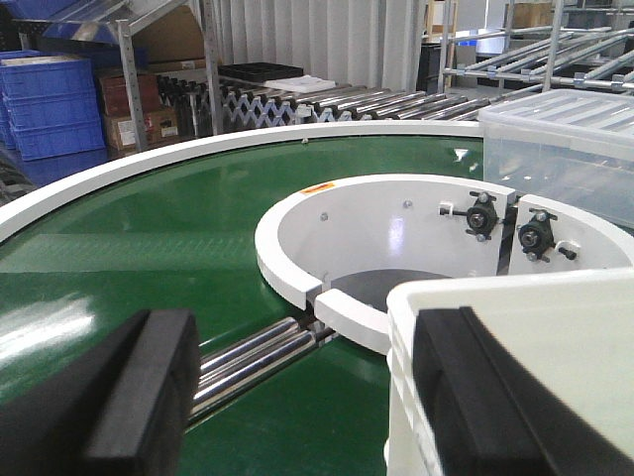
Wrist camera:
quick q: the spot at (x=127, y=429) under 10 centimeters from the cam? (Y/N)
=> Y
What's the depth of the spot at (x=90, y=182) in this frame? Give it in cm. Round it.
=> Around 119 centimeters
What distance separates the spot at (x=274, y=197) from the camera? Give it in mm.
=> Around 1126 millimeters
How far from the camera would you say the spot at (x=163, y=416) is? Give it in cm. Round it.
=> Around 9 centimeters
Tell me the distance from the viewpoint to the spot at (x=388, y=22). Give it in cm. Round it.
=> Around 263 centimeters
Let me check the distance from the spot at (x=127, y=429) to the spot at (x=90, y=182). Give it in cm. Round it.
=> Around 121 centimeters
